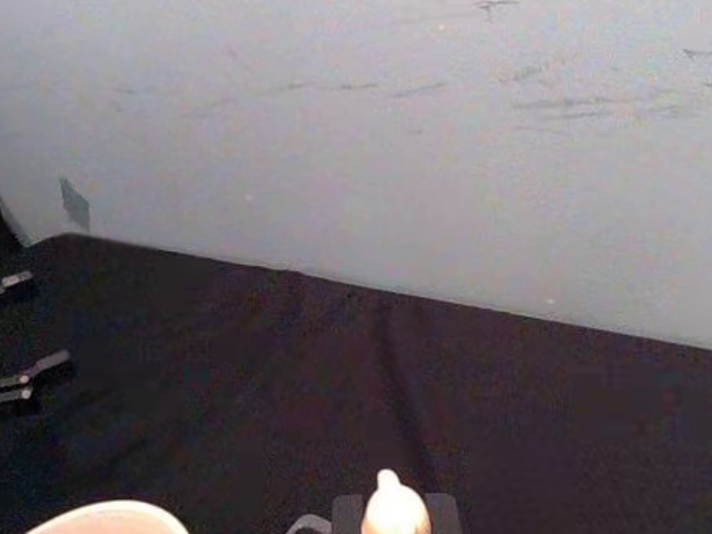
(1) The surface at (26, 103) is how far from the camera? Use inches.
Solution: Maybe 29.4 in.
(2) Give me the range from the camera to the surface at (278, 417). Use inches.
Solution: About 17.6 in.
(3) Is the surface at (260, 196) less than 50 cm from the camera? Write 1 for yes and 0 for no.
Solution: 0
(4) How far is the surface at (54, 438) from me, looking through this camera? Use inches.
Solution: It's about 19.4 in away.
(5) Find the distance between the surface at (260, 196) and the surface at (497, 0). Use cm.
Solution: Close to 29.2 cm.
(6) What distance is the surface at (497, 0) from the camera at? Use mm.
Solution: Depth: 369 mm.
